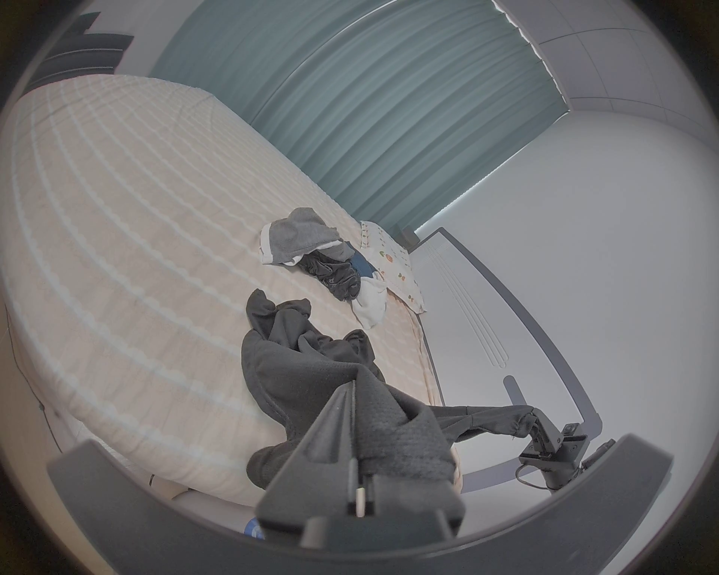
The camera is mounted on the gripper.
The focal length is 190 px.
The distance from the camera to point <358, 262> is 64.9 cm.
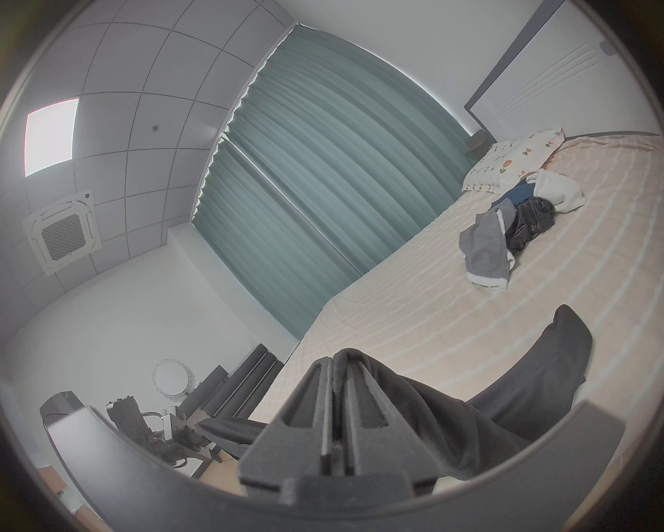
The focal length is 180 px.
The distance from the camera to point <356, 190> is 163.6 cm.
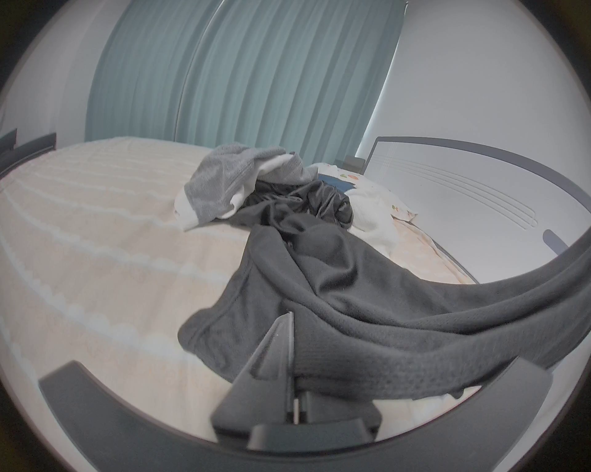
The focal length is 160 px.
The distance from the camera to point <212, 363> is 7.6 cm.
